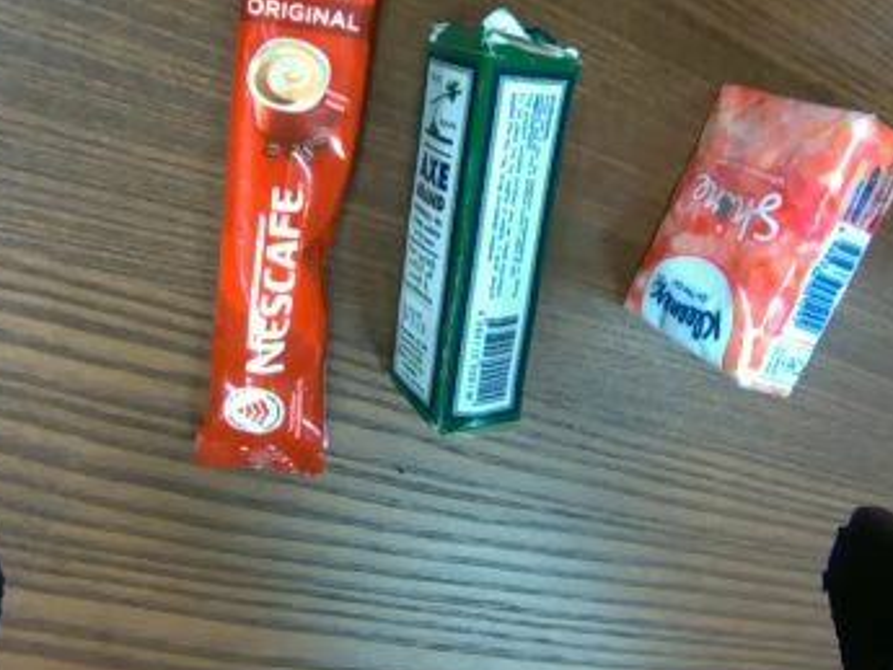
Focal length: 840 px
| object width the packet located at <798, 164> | 5 cm. |
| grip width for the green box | 3 cm. |
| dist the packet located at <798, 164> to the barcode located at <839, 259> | 3 cm. |
